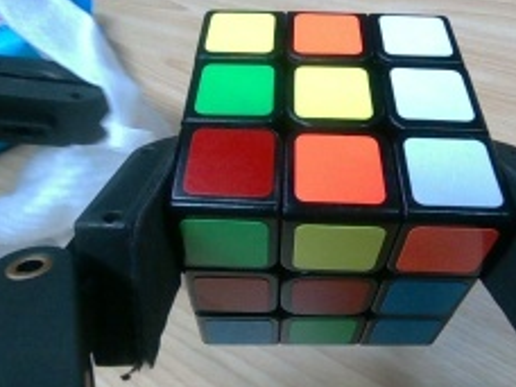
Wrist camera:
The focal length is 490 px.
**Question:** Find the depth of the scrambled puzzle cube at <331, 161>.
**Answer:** It's roughly 3.1 in from the lens.

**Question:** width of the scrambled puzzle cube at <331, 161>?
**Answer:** I'd estimate 2.0 in.

